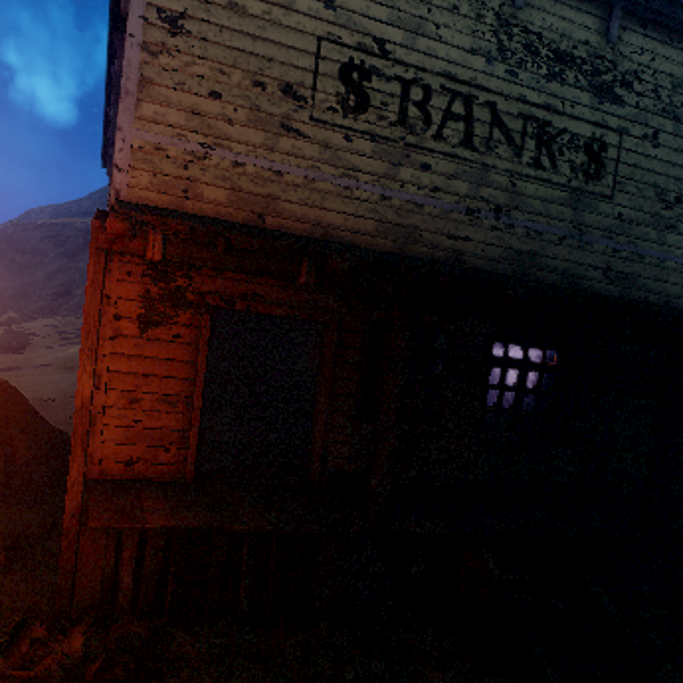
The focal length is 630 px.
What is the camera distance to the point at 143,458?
7523 mm

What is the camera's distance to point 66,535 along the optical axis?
5.51m

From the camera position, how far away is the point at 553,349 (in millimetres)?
9792

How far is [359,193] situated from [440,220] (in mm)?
1257

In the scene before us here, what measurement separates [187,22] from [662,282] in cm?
802

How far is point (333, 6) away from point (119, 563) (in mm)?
7093

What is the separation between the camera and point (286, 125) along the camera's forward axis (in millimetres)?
8196

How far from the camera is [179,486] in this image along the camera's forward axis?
7361 millimetres

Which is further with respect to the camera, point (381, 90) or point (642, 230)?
point (642, 230)

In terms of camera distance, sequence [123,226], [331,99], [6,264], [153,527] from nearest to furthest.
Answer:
[123,226], [153,527], [331,99], [6,264]

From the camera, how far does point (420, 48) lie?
8.87 m

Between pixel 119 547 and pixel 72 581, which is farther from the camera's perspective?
pixel 119 547

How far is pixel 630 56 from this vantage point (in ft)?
33.4

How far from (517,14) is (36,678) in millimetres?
9796

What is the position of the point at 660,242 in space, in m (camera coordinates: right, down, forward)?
(5.09, -1.53, 10.48)

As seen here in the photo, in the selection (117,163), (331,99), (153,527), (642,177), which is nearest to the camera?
(153,527)

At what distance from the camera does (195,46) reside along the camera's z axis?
25.5ft

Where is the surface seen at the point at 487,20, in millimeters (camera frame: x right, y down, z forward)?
(1997, -4353, 9251)

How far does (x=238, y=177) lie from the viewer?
7.97 m

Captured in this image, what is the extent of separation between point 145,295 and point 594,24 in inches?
303

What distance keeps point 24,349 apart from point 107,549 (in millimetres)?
27573

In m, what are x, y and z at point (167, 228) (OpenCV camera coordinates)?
(-2.09, -1.30, 7.66)
